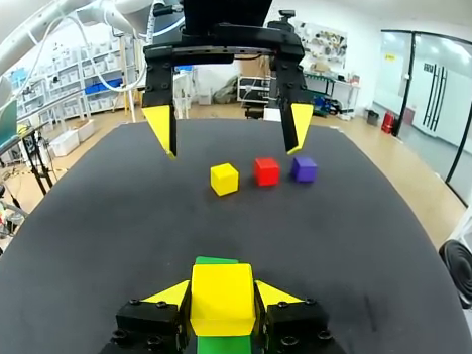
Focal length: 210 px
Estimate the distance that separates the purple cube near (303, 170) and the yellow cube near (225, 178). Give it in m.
roughly 0.13 m
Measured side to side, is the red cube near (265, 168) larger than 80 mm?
No.
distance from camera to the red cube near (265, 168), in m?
It's roughly 0.31 m from the lens.
